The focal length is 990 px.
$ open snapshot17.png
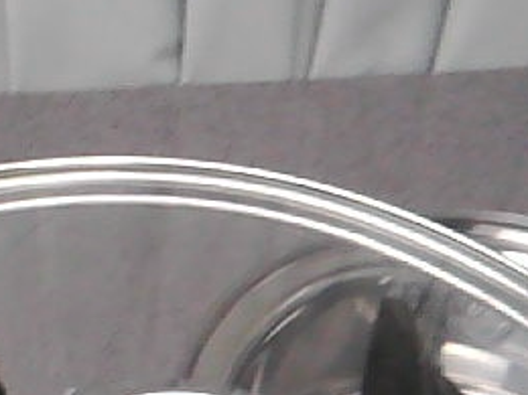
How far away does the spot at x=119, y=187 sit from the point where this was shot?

8.5 inches.

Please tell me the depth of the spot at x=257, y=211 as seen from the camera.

8.5 inches.

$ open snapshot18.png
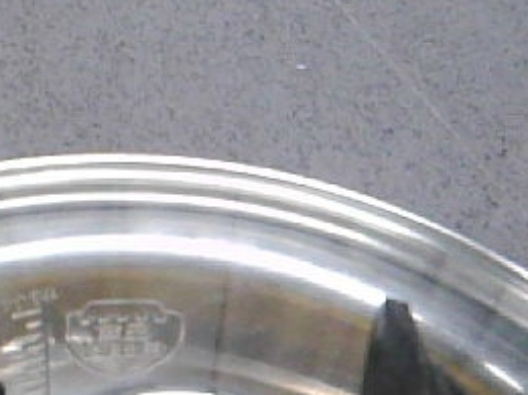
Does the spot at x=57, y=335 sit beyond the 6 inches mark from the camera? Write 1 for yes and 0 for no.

1

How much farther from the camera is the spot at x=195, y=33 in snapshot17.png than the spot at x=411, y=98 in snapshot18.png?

7.4 inches.

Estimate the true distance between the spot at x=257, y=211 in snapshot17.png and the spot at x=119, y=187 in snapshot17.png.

1.2 inches.

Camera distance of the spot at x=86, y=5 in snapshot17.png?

24.8 inches.

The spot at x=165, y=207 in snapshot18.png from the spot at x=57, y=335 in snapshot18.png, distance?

1.4 inches.

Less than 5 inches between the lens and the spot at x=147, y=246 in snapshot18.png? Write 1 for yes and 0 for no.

0

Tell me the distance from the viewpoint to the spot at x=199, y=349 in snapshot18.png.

8.4 inches.

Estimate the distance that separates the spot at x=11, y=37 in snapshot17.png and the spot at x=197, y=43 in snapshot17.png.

4.9 inches.

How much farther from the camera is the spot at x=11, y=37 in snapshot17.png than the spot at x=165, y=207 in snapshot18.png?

16.8 inches.

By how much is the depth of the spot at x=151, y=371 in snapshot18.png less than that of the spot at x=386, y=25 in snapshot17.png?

19.6 inches.

